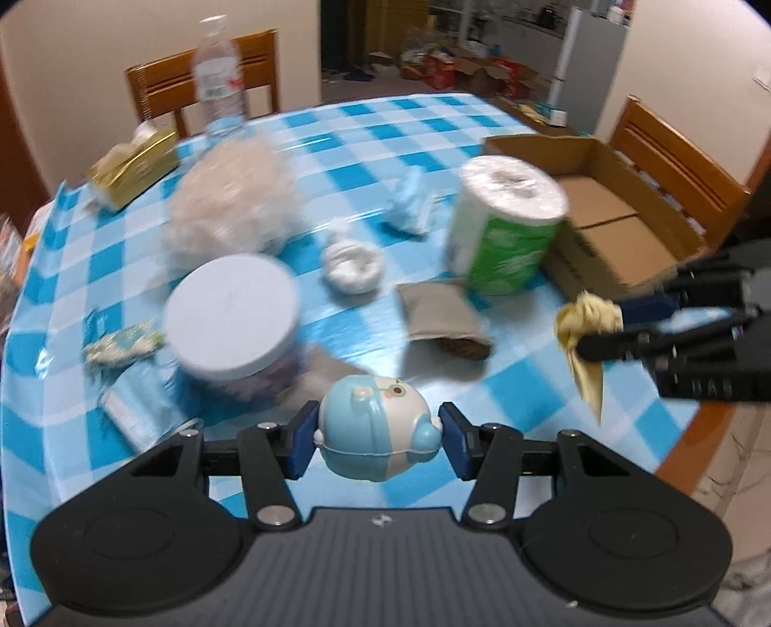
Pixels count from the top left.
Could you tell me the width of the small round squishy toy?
0.046 m
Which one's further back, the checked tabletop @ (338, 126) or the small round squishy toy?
The checked tabletop
